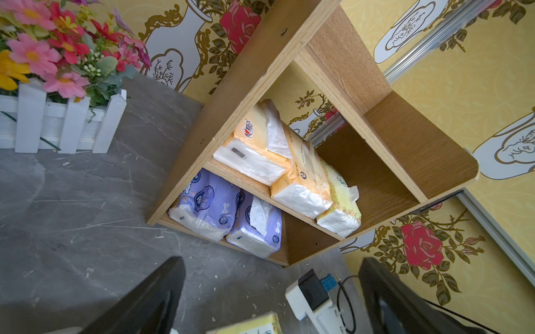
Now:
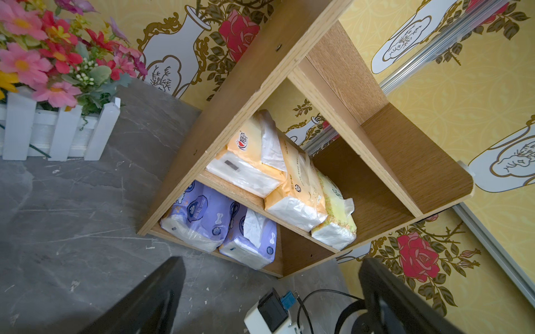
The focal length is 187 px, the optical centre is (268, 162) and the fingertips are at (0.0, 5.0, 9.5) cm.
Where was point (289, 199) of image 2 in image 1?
[295, 186]
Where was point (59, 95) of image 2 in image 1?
[69, 86]
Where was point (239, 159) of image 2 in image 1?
[246, 147]
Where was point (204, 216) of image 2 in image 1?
[211, 206]
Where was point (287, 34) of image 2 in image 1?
[293, 17]
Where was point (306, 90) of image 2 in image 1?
[313, 73]
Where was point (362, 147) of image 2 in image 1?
[367, 131]
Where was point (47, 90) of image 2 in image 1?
[57, 80]
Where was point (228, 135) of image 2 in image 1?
[234, 121]
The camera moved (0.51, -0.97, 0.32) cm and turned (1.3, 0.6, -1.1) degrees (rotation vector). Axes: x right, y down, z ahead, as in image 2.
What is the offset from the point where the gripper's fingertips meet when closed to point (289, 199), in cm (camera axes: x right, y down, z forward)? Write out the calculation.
In image 1: (295, 186)
Lens distortion: small
With the camera's turn undone = (295, 186) rotated by (-1.3, -0.6, 1.1) degrees = (293, 191)
Disparity in y = 191 − 199 = -8 px, too small to triangulate
Estimated depth ≈ 25.0 cm
Right of the camera ≈ 2.8 cm
Down from the camera ≈ 4.7 cm
Offset = (right, down, depth) − fingertips = (2.8, 4.7, 25.0) − (0.0, 5.0, 9.5) = (2.8, -0.3, 15.5) cm
Is that point where the fingertips would close? no
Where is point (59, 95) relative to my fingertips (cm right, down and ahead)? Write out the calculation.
In image 1: (69, 86)
Lens distortion: small
With the camera's turn undone = (69, 86) rotated by (-1.3, -0.6, 1.1) degrees = (68, 86)
Disparity in x = 68 − 59 = 9 px, too small to triangulate
Estimated depth ≈ 18.8 cm
Right of the camera ≈ -21.1 cm
Down from the camera ≈ -6.3 cm
Offset = (right, down, depth) − fingertips = (-21.1, -6.3, 18.8) − (0.0, 5.0, 9.5) = (-21.1, -11.3, 9.3) cm
Is that point where the fingertips would close? no
